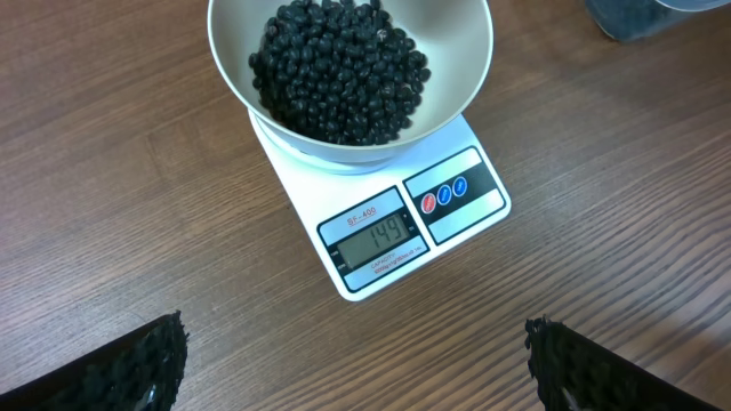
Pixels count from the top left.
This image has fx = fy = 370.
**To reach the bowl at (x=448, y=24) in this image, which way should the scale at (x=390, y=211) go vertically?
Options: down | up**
up

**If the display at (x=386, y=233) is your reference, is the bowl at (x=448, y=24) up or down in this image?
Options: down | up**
up

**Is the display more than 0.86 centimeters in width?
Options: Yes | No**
Yes

